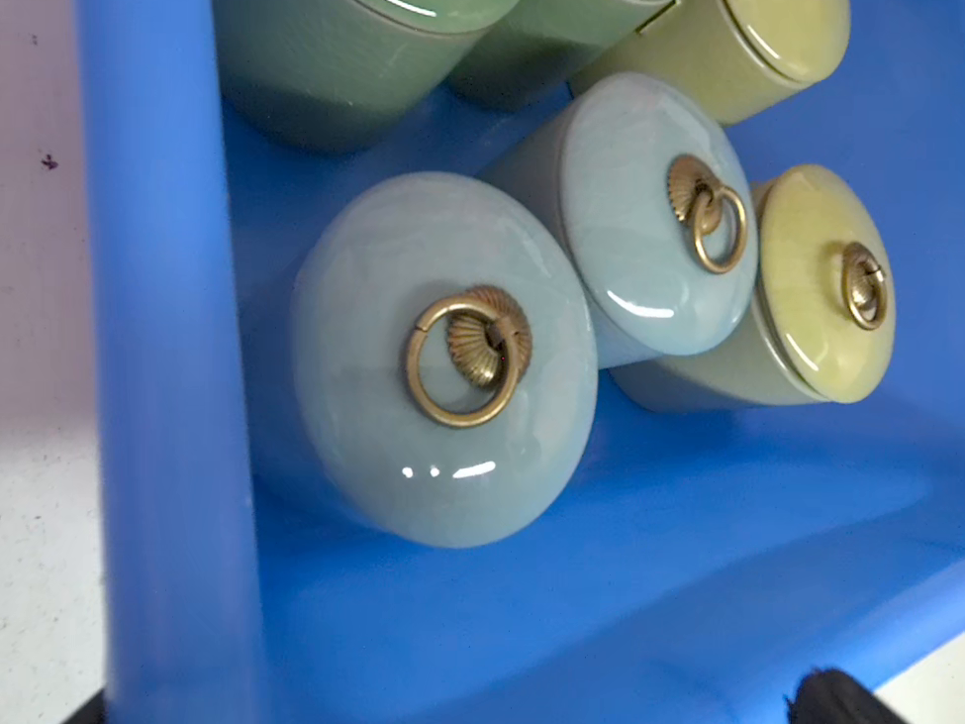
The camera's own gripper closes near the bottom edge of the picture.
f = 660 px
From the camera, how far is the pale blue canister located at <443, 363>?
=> roughly 137 mm
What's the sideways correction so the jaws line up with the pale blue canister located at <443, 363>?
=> 7 mm to the left
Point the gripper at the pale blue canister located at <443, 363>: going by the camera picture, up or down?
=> up
